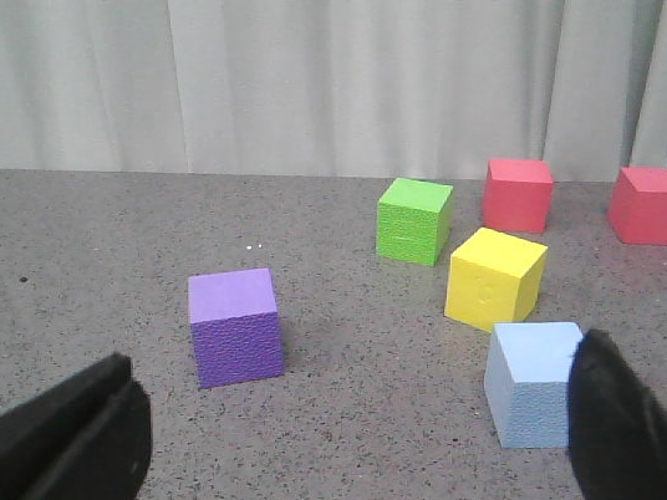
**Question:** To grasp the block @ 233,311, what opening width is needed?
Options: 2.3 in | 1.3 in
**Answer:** 2.3 in

